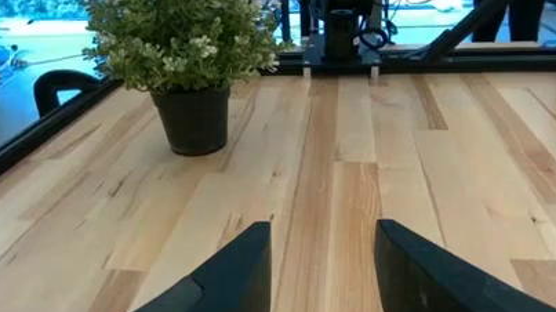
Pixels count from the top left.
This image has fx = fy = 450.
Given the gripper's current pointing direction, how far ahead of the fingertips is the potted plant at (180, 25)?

31.4 cm.

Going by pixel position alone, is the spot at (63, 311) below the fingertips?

Yes.

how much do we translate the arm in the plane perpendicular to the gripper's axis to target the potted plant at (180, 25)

Left: 10.5 cm, up: 3.5 cm.

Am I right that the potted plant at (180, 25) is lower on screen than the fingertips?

No.

